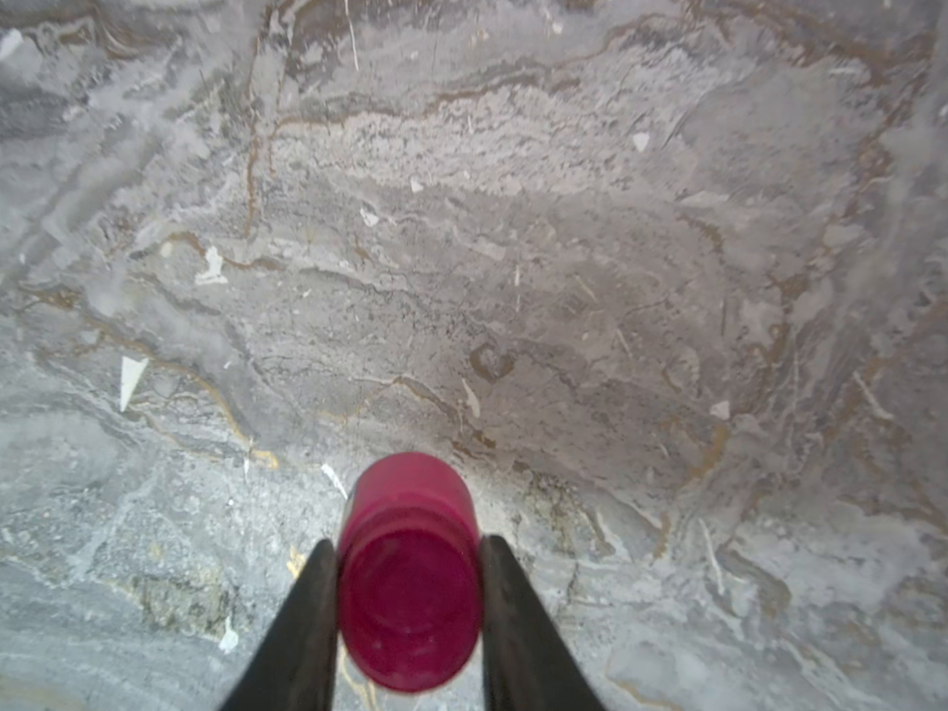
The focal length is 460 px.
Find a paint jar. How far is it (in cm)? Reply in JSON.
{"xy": [410, 578], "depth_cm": 8.3}
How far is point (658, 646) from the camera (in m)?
0.147
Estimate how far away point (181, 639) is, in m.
0.162
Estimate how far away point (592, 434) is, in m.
0.152
